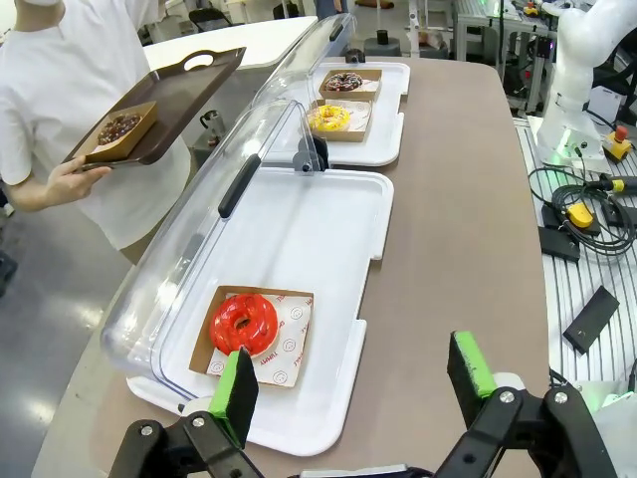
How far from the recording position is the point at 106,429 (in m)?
0.396

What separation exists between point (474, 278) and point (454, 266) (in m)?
0.035

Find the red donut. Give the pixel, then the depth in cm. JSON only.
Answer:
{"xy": [244, 322], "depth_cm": 45.4}

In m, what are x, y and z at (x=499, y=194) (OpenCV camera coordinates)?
(0.318, -0.087, 0.576)

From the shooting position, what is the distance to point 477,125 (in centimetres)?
71.0

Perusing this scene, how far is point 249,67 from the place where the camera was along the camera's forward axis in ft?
3.721

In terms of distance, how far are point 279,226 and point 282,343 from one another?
8.15 inches

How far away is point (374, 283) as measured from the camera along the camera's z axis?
50.3 cm

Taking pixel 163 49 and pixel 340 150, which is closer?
pixel 340 150

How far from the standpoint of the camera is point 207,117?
1.672 meters

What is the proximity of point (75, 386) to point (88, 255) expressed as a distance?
87.8 centimetres

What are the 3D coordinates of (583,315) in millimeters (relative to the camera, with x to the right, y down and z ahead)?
(495, 132, 535)

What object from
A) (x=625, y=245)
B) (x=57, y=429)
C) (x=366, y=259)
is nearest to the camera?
(x=366, y=259)

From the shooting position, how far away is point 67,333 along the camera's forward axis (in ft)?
5.089

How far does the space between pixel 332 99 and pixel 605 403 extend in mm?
849

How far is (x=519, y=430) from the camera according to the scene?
0.274 feet

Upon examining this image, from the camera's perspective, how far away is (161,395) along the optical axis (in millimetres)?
411

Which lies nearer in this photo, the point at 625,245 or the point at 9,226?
the point at 625,245
